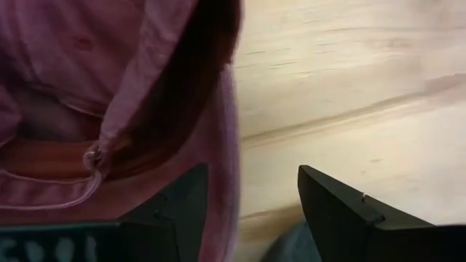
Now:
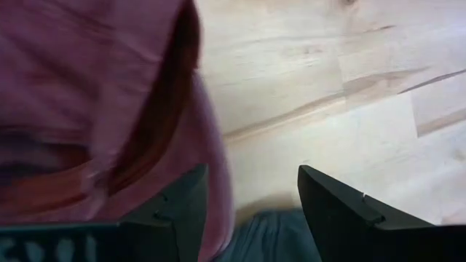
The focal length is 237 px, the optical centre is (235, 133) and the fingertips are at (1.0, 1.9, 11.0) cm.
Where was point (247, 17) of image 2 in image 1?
[337, 2]
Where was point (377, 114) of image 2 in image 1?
[456, 118]
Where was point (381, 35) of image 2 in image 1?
out of view
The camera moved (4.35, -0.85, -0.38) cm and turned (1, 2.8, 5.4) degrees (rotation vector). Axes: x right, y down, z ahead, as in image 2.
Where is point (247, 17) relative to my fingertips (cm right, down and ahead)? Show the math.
In image 1: (337, 2)
Lens distortion: small
With the camera's turn undone = (337, 2) rotated by (-1, -2.8, -5.4) degrees = (311, 1)
Parallax in x = 311 − 247 = 64 px
Pixels from centre = 311 − 235 = 76 px
Depth = (focal length × move right − pixels from centre × move ahead) / parallax = (237 × 4.35 − 76 × (-0.38)) / 64 = (1030.95 − (-28.88)) / 64 = 1059.83 / 64 = 16.6 cm
Right of the camera = (x − centre x) × depth / focal length = (247 − 235) × 16.6 / 237 = 0.8 cm
Down from the camera = (y − centre y) × depth / focal length = (17 − 133) × 16.6 / 237 = -8.1 cm
Offset = (right, down, depth) − fingertips = (0.8, -8.1, 16.6) − (1.0, 1.9, 11.0) = (-0.2, -10.0, 5.6) cm
Would the fingertips close on that exact spot? no
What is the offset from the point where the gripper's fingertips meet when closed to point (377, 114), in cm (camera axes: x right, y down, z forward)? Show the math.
In image 1: (456, 118)
Lens distortion: small
With the camera's turn undone = (456, 118) rotated by (-1, -2.8, -5.4) degrees = (433, 103)
Parallax in x = 433 − 377 = 56 px
Pixels from centre = 433 − 235 = 198 px
Depth = (focal length × move right − pixels from centre × move ahead) / parallax = (237 × 4.35 − 198 × (-0.38)) / 56 = (1030.95 − (-75.24)) / 56 = 1106.19 / 56 = 19.8 cm
Right of the camera = (x − centre x) × depth / focal length = (377 − 235) × 19.8 / 237 = 11.9 cm
Down from the camera = (y − centre y) × depth / focal length = (114 − 133) × 19.8 / 237 = -1.6 cm
Offset = (right, down, depth) − fingertips = (11.9, -1.6, 19.8) − (1.0, 1.9, 11.0) = (10.9, -3.5, 8.8) cm
Would the fingertips close on that exact spot? no
